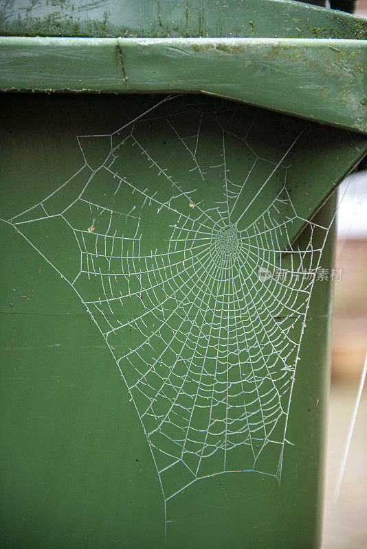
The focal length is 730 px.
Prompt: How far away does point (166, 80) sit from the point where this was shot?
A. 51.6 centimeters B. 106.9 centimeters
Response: A

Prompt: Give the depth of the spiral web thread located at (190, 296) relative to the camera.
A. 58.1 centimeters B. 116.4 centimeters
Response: A

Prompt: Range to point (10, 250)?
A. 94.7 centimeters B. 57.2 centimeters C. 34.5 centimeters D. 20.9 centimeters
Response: B

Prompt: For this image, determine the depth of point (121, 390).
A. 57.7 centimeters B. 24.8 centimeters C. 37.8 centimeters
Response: A

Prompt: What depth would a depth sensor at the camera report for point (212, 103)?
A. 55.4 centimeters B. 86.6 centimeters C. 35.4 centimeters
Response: A

